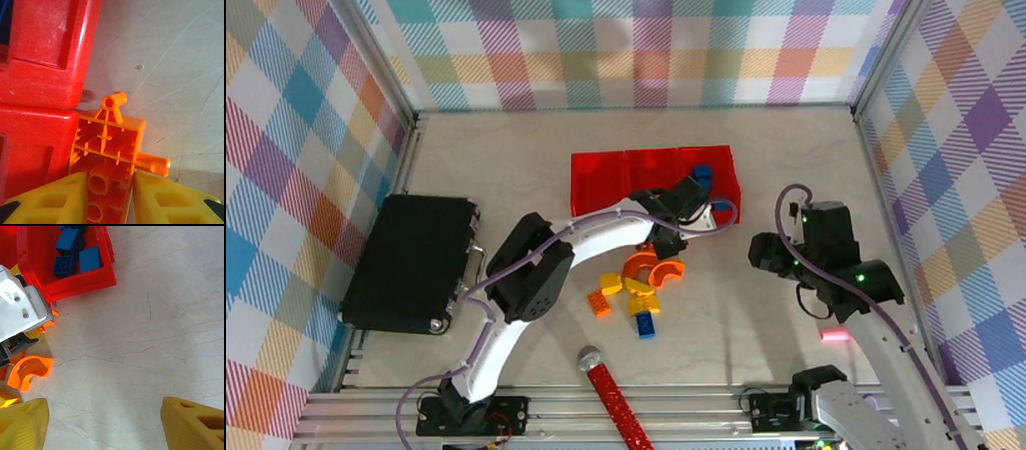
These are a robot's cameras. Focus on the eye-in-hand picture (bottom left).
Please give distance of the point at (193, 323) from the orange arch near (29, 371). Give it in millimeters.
261 mm.
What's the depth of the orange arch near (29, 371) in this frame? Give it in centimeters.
29.4 cm.
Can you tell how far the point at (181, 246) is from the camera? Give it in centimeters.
28.0 cm.
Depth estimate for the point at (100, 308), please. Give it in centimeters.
29.6 cm.
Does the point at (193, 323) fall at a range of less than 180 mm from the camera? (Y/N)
N.
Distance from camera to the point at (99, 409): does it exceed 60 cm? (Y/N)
N.
